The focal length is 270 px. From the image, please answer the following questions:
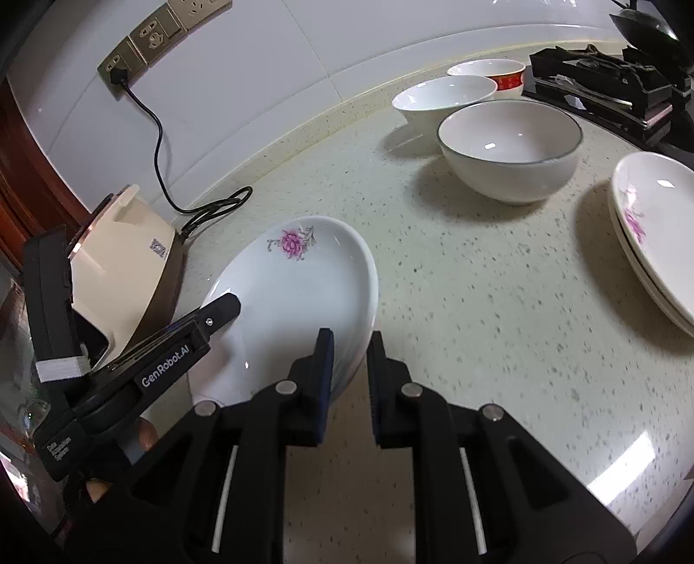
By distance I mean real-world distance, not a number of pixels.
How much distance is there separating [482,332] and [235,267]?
17.5 cm

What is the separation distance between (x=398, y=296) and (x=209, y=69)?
1.452 feet

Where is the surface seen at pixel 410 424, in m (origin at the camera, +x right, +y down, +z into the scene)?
(0.017, 0.044, 0.067)

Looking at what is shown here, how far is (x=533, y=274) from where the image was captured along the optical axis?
0.13 metres

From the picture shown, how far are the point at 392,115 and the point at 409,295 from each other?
331mm

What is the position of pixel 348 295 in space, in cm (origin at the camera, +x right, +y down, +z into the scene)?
(-0.2, 1.3, 14.9)

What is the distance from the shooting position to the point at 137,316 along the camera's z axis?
23.1 centimetres

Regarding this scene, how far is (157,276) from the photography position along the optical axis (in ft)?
0.89

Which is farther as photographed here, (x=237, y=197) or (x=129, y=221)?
(x=237, y=197)

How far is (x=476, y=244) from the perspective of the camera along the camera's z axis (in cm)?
15.8

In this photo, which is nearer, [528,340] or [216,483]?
[216,483]

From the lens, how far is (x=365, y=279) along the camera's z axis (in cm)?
13.3

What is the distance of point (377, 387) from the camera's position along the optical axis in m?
0.08

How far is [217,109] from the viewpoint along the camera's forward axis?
1.108 feet

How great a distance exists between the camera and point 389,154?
28.0cm

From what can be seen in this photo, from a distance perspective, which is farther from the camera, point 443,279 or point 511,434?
point 443,279

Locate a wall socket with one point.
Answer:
(132,57)

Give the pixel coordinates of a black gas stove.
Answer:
(607, 87)

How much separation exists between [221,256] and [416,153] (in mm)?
262
